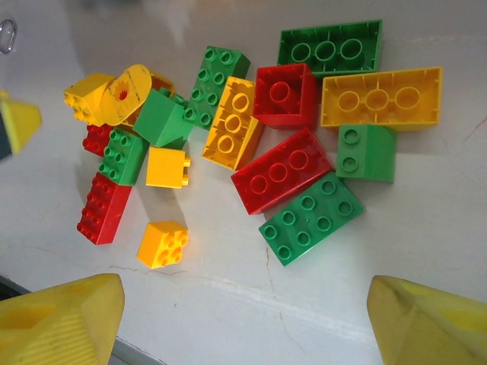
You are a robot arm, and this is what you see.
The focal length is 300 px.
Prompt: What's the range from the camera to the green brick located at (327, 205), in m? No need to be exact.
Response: 0.19

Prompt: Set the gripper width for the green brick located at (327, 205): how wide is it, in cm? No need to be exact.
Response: 3

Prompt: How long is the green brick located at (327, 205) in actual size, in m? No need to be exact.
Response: 0.06

